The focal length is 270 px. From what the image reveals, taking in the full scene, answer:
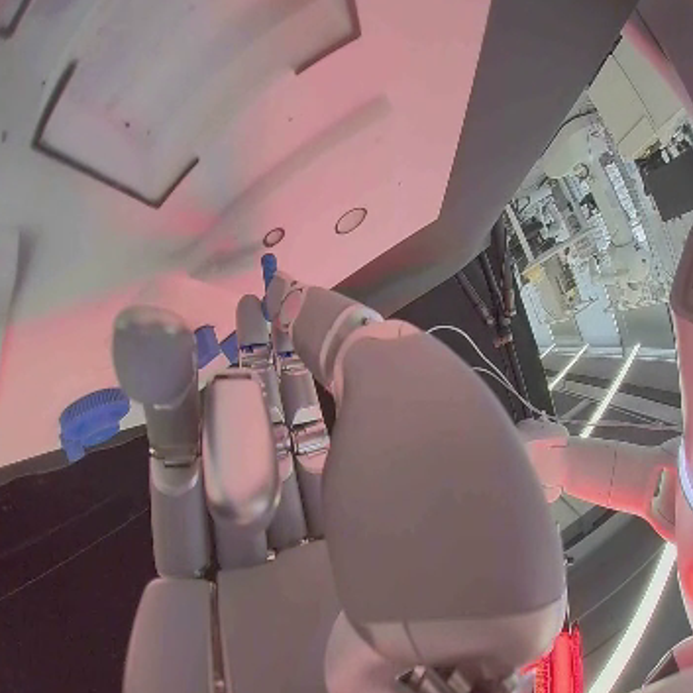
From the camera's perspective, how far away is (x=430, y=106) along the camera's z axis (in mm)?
106

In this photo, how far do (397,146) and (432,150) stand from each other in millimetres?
33

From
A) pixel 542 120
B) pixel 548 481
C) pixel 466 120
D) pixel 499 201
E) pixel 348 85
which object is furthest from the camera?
pixel 548 481

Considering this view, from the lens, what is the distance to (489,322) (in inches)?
24.89

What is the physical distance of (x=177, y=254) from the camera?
101 millimetres

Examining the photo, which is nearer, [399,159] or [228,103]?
[228,103]

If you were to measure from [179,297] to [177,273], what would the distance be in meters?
0.019

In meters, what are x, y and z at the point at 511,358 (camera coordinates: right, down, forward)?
(0.424, 0.017, 0.604)

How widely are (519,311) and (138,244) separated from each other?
151.7cm

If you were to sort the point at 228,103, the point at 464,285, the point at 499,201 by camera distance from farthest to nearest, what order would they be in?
the point at 464,285 → the point at 499,201 → the point at 228,103

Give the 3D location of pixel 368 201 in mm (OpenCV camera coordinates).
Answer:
(13, -71, 154)

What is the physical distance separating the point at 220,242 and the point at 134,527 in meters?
0.878

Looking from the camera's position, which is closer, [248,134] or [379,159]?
[248,134]

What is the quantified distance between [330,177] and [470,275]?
2.145 ft

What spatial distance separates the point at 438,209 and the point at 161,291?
0.222 metres

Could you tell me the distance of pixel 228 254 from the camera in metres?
0.125

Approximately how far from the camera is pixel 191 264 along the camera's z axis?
0.366ft

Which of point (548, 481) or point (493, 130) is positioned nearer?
point (493, 130)

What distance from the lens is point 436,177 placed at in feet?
0.561

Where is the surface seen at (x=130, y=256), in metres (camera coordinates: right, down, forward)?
(-0.084, -0.030, 0.082)

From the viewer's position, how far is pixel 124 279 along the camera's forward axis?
0.088m

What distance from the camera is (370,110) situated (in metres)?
0.094

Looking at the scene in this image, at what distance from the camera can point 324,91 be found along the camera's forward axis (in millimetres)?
77
